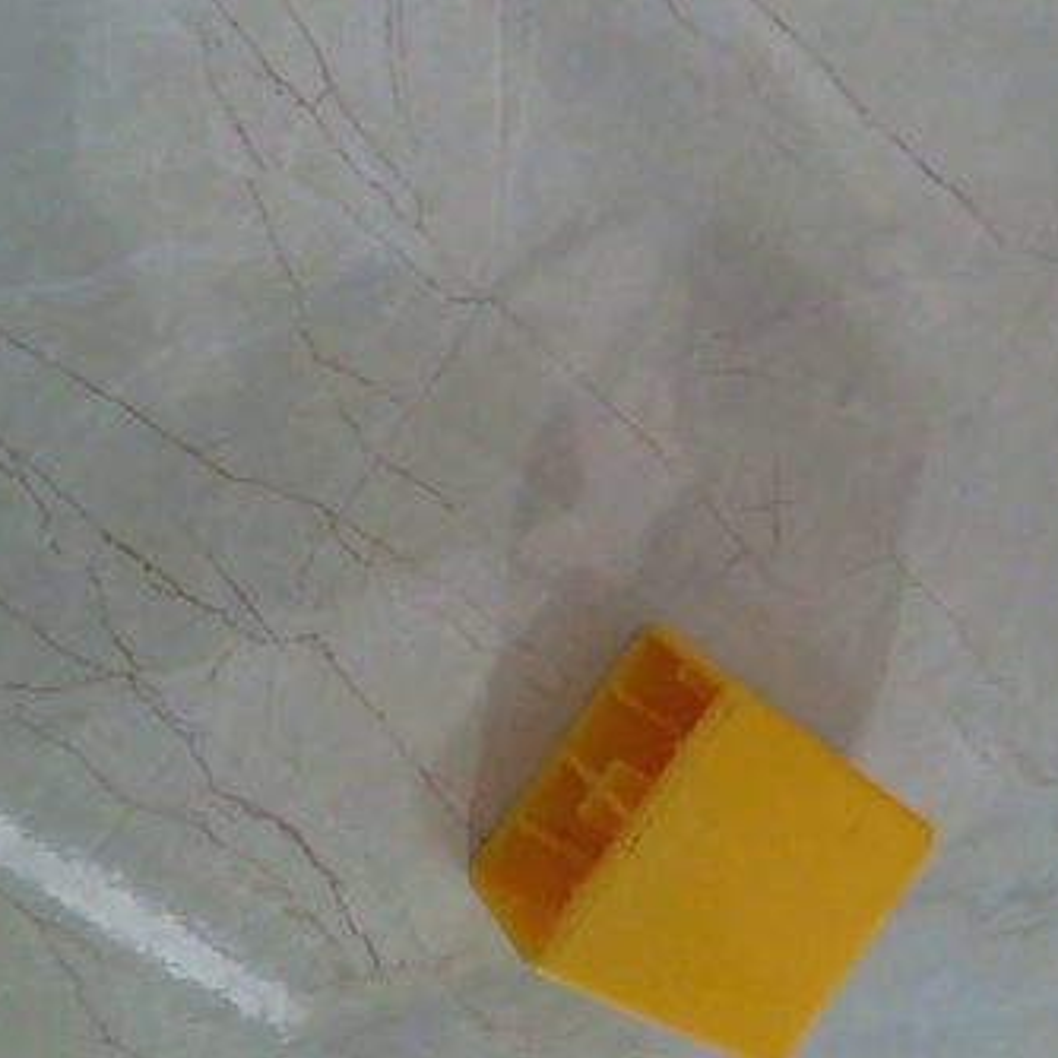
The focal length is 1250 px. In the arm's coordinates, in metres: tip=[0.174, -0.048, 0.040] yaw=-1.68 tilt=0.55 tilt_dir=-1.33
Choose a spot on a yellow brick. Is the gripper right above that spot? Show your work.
Yellow brick: at (698, 888)
Spot straight below the gripper: (431, 712)
Gap right in the picture ≈ 0.019 m
Gap up in the picture ≈ -0.016 m
Picture right, in the arm's axes = (cos(yaw), sin(yaw)) = (cos(-1.68), sin(-1.68)) = (-0.109, -0.994)
Picture up, in the arm's axes = (-sin(yaw), cos(yaw)) = (0.994, -0.109)
Move = gap right × picture right + gap up × picture up = 0.019 × (-0.109, -0.994) + (-0.016) × (0.994, -0.109) = (-0.018, -0.017) m
New position = tip + move = (0.174, -0.048) + (-0.018, -0.017) = (0.156, -0.065) m
Distance to move = √((-0.018)² + (-0.017)²) = 0.025 m
Lined up (within 0.02 m)? 0.025 ≥ 0.02, so no
